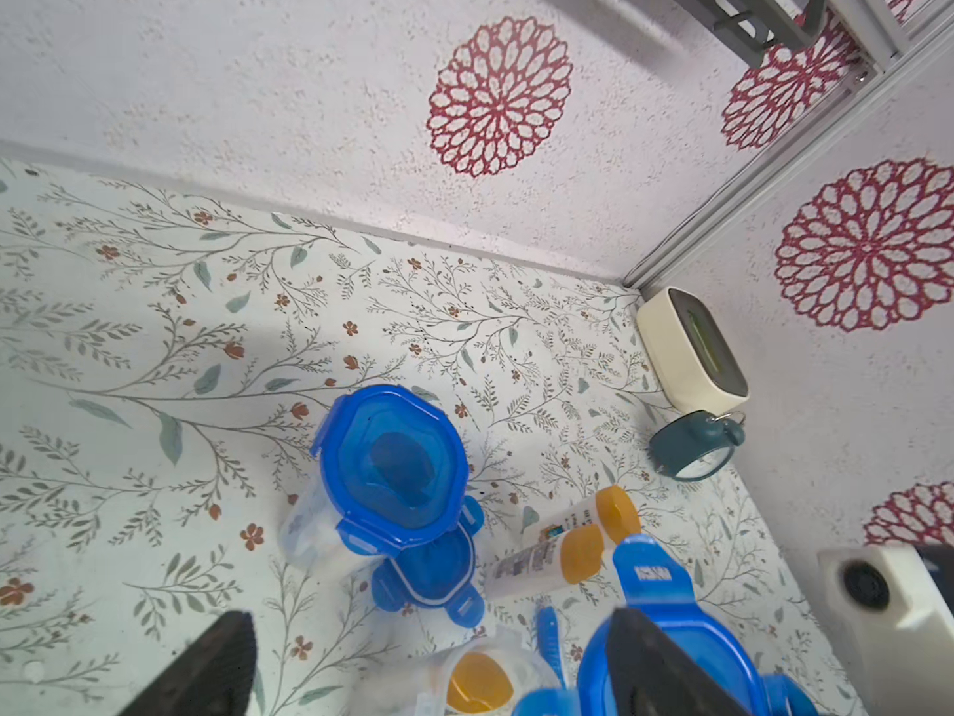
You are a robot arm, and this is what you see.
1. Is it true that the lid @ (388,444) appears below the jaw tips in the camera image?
no
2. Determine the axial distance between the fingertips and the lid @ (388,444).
14.3 cm
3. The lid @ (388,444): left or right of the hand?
left
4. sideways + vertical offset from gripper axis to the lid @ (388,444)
left 3.1 cm, down 5.3 cm
